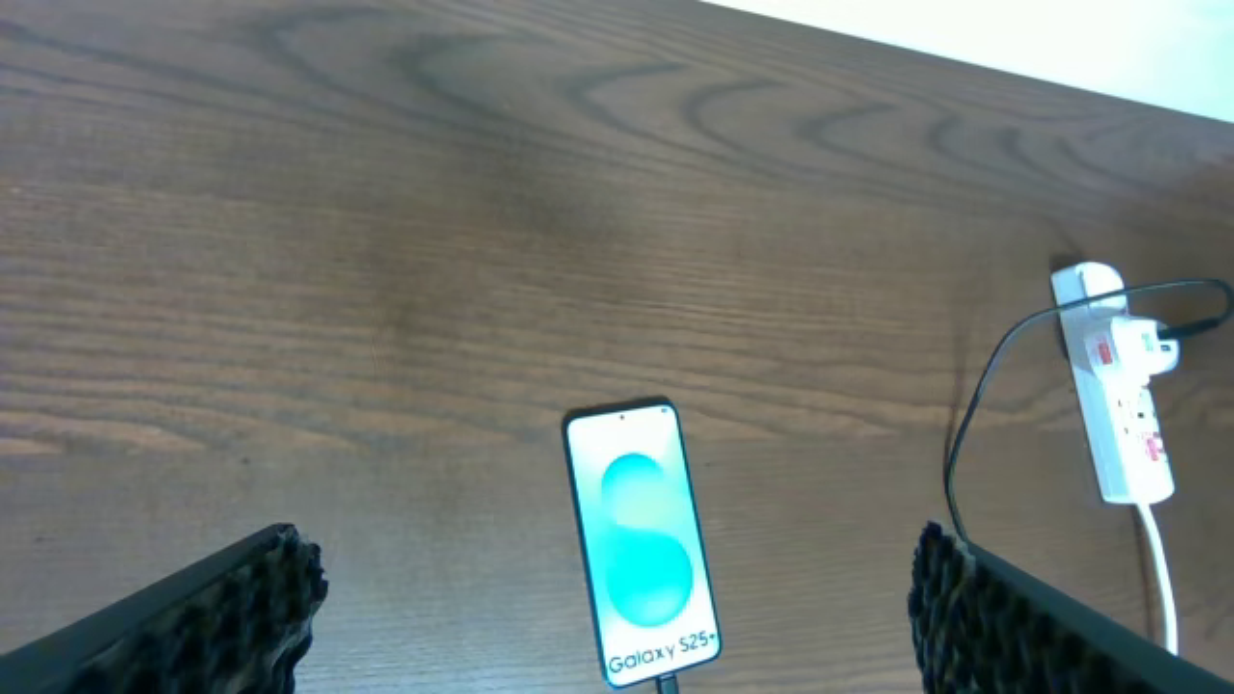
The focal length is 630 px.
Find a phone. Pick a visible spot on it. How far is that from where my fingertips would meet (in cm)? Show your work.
Where the fingertips would meet: pixel (615, 569), depth: about 9.5 cm
Phone: pixel (641, 533), depth: about 37.7 cm
Ahead = object depth - fingertip depth = 37.7 - 9.5 = 28.2 cm
Right of the fingertips: about 1.2 cm
Down from the fingertips: about 7.8 cm
Straight-line distance = sqrt(ahead^2 + right^2 + down^2) = sqrt(28.2^2 + 1.2^2 + 7.8^2) = 29.3 cm
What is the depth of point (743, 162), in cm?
47.8
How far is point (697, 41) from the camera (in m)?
0.49
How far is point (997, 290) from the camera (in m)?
0.54
